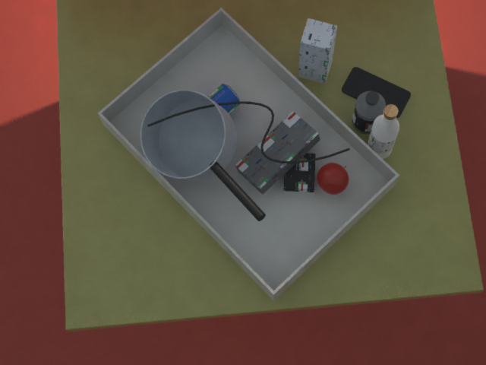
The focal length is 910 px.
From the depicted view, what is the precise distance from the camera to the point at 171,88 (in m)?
2.250

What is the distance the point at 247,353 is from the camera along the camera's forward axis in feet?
8.966

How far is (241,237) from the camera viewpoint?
2.128m

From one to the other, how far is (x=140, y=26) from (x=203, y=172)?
49.9cm

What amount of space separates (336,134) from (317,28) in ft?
0.884

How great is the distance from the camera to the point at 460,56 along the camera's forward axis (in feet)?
9.867

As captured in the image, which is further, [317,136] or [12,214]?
[12,214]

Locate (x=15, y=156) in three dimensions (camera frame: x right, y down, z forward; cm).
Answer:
(-73.6, -8.5, 295.1)

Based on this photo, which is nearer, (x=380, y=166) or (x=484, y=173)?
(x=380, y=166)

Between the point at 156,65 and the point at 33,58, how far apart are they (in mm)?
1007

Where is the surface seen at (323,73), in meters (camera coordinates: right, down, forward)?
(0.192, -0.262, 2.189)

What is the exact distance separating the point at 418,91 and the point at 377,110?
191 millimetres

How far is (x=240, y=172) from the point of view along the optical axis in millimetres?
2154

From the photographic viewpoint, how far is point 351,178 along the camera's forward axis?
2163mm

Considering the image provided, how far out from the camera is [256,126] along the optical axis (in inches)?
87.07

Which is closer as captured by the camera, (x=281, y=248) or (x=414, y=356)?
(x=281, y=248)

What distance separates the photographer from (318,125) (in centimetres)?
220.8

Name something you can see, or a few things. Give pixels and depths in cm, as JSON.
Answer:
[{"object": "box", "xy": [278, 147], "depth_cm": 213.0}]
